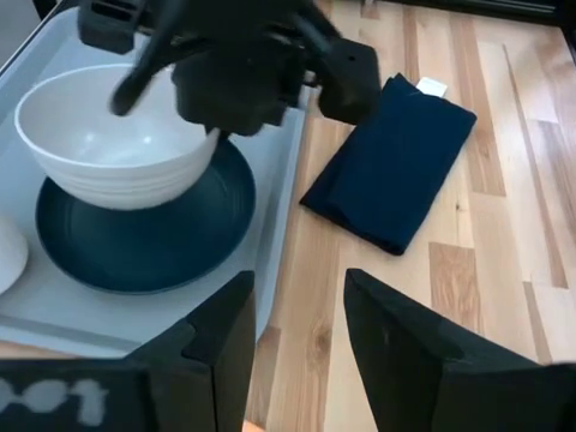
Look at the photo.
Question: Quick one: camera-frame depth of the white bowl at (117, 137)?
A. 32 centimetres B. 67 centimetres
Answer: A. 32 centimetres

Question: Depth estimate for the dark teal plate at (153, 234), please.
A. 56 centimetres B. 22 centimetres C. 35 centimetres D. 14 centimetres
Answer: C. 35 centimetres

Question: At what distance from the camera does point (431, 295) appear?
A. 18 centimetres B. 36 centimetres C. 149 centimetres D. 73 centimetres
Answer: B. 36 centimetres

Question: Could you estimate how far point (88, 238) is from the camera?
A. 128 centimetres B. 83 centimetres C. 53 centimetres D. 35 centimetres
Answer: D. 35 centimetres

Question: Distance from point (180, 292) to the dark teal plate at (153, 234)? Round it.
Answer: 6 centimetres

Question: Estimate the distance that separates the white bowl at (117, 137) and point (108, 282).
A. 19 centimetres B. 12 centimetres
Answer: B. 12 centimetres

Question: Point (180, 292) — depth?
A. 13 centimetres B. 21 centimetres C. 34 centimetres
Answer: C. 34 centimetres

